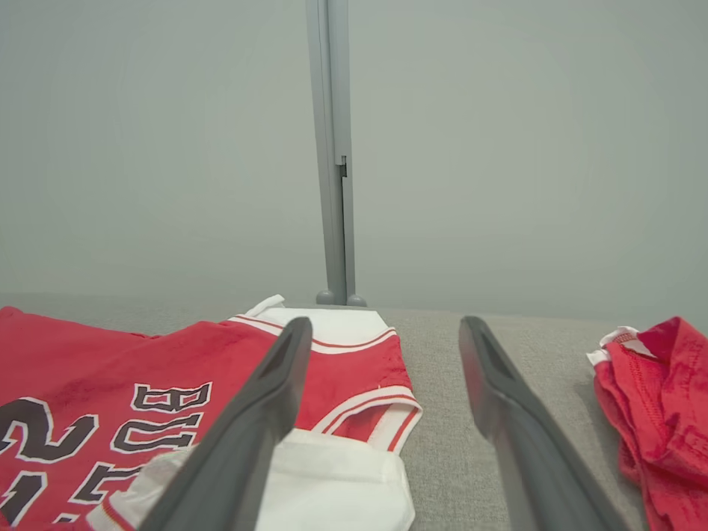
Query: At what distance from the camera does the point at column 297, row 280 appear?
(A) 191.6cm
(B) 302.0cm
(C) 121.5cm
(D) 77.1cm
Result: (D)
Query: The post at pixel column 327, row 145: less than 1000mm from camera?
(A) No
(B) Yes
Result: (B)
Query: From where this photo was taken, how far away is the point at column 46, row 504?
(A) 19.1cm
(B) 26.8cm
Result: (A)
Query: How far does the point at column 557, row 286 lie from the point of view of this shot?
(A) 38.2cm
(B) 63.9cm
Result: (B)
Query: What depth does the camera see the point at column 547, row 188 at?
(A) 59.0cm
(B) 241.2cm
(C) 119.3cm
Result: (A)
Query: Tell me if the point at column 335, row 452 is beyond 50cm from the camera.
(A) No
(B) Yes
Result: (A)
